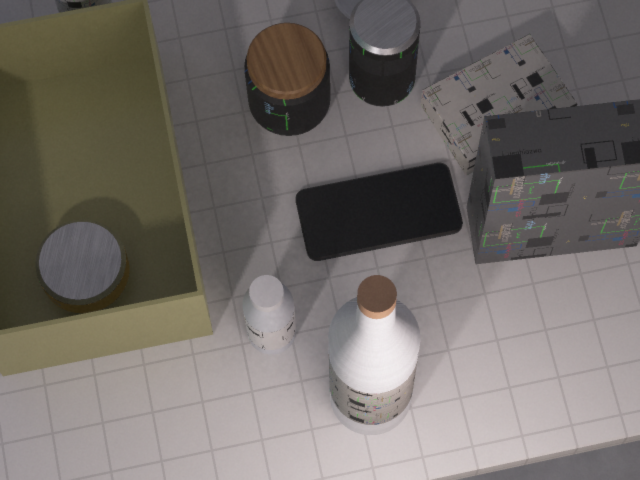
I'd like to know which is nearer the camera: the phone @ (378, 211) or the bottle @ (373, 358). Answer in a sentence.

That would be the bottle.

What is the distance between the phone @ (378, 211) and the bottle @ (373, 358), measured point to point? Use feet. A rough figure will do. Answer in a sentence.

They're about 1ft apart.

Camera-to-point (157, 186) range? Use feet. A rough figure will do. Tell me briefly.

Roughly 5ft.

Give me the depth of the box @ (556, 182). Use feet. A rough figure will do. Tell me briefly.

5ft.

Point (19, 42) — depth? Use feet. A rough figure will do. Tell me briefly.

Estimated at 5ft.

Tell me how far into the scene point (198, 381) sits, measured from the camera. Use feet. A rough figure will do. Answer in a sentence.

It's about 5ft away.

